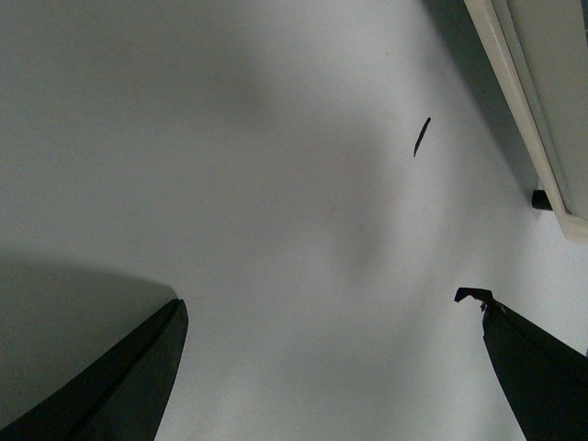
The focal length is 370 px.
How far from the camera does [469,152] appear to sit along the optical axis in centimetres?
20.0

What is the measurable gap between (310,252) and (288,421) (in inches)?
2.48

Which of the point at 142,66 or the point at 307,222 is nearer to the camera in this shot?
the point at 142,66

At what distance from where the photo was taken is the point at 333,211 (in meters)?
0.135

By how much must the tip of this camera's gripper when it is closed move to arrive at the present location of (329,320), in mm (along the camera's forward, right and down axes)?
(40, 5, 15)

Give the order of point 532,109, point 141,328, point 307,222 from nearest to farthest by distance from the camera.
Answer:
point 141,328 → point 307,222 → point 532,109

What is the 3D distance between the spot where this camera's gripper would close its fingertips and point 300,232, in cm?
3.1

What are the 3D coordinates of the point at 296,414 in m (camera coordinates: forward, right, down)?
(0.136, 0.001, 0.071)

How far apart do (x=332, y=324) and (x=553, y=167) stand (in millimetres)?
159

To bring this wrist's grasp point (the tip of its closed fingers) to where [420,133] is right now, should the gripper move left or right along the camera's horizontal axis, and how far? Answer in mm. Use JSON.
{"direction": "right", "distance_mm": 48}

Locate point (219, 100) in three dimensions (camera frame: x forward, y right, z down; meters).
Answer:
(0.100, -0.020, -0.034)

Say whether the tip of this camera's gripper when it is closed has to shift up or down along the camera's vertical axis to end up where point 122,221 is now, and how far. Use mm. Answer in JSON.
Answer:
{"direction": "up", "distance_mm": 22}

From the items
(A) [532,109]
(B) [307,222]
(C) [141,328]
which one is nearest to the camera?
(C) [141,328]

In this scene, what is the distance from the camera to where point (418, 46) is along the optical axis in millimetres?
155

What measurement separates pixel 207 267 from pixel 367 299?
0.260ft

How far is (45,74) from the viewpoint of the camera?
75 mm

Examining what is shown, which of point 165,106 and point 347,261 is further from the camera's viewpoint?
point 347,261

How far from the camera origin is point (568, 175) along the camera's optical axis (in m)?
0.204

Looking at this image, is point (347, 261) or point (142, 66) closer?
point (142, 66)

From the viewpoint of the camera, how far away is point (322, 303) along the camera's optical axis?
0.454 ft

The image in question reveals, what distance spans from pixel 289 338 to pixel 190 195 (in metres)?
0.063

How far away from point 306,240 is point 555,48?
0.110 m

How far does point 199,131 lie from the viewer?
98 millimetres

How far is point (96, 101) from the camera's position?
0.267 ft

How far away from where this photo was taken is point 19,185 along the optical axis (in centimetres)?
7.5

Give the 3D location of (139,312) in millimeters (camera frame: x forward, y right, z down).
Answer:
(94, -40, 22)

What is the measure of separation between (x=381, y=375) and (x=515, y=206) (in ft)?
0.562
